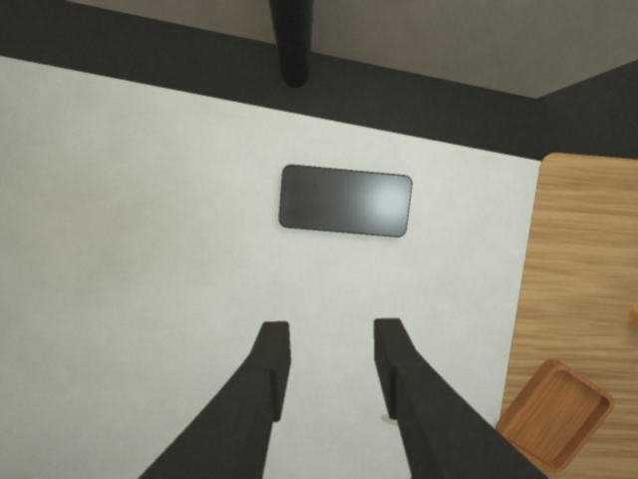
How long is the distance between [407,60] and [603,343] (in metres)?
0.93

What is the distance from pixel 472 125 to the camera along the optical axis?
47.04 inches

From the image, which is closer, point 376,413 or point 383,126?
point 376,413

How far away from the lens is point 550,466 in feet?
1.44

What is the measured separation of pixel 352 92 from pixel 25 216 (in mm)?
1000

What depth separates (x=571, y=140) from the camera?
3.997ft

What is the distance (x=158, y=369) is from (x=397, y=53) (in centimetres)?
102.2

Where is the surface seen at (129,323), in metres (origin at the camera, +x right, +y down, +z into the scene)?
(-0.215, 0.095, 0.401)

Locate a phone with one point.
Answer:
[344,201]

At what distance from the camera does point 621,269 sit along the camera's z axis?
419 millimetres

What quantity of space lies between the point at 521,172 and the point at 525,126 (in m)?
0.98

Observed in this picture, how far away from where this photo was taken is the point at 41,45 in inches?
43.17

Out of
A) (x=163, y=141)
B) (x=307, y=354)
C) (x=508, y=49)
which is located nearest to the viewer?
(x=163, y=141)

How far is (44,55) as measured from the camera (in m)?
1.10

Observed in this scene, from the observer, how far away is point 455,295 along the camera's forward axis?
1.363 feet

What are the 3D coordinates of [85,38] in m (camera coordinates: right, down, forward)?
(-0.726, -0.624, 1.100)

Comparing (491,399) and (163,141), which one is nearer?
(163,141)

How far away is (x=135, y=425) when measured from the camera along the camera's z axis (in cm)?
41.9

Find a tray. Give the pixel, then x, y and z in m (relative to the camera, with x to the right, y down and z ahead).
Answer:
(554, 415), at (0.292, 0.218, 0.439)
